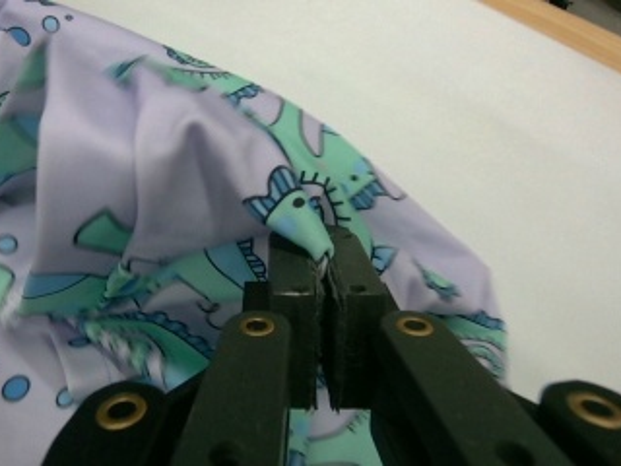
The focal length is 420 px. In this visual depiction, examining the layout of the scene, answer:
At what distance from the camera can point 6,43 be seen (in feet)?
0.427

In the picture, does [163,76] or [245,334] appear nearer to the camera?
[245,334]

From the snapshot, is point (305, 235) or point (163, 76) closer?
point (305, 235)

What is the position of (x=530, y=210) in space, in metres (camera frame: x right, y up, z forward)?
(0.106, 0.011, 0.214)

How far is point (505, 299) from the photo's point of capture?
0.603 feet

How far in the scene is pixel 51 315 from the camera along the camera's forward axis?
0.124 metres

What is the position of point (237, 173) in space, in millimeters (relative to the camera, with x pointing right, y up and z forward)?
(-17, 14, 99)

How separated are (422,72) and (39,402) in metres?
0.246

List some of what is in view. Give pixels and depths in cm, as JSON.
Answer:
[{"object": "cloth", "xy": [105, 175], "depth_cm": 9.7}]

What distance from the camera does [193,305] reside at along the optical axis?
12.3 centimetres

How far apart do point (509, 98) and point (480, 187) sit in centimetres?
7.8

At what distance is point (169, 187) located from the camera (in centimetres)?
10.0

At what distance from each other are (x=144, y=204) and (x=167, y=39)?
173mm

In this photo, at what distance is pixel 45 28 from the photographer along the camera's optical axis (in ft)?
0.412

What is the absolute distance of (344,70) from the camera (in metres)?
0.241

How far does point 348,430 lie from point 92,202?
106 millimetres

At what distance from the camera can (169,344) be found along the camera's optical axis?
0.417 feet

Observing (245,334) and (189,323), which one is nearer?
(245,334)
